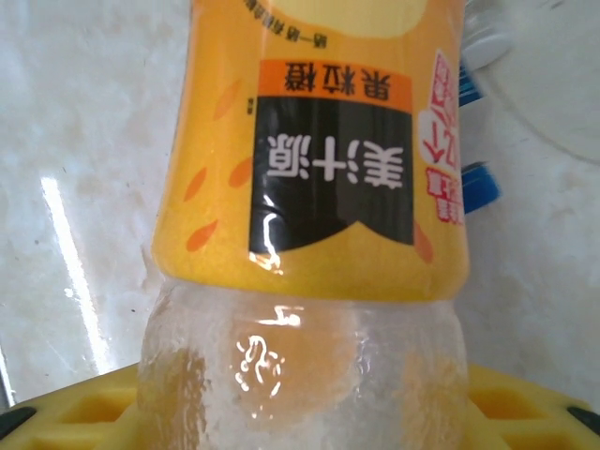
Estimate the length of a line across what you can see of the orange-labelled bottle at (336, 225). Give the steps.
Real size ≈ 6.3 cm
Opposite edges: (157, 225), (463, 225)
Size in pixels = 463 - 157 = 306 px
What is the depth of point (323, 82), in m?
0.065
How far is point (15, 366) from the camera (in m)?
0.195
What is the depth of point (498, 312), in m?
0.239
